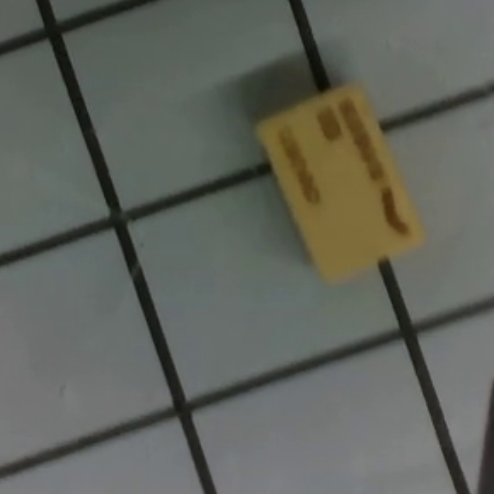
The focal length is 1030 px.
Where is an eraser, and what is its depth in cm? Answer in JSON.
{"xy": [341, 188], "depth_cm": 20.5}
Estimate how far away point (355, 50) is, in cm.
21.2
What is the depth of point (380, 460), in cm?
21.3
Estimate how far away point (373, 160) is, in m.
0.205
